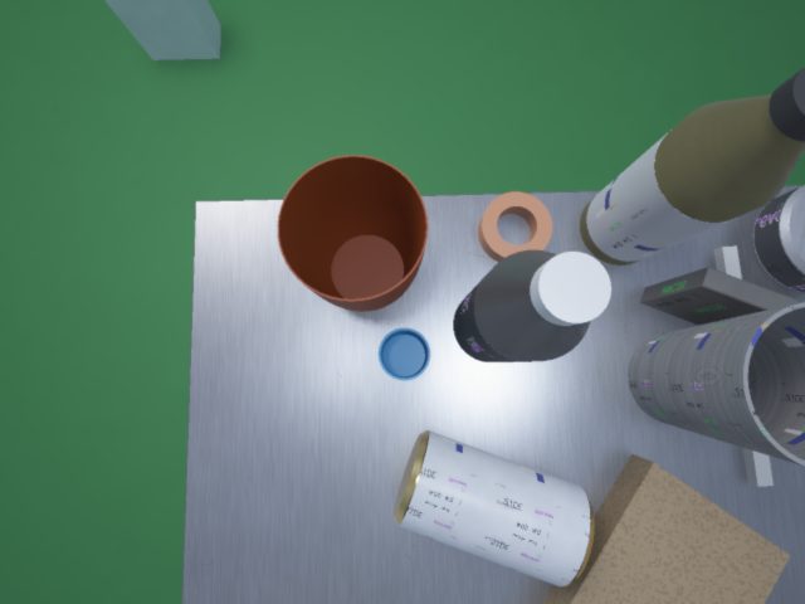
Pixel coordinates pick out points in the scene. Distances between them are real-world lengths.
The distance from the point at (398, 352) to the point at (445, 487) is 11 cm.
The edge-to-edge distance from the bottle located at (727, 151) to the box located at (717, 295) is 2 cm.
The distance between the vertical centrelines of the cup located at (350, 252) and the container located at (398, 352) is 7 cm.
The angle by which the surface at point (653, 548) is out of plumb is 90 degrees.
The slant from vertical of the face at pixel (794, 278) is 0 degrees.
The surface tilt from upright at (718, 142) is 27 degrees.
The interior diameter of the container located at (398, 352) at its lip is 3 cm.
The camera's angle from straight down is 8 degrees.
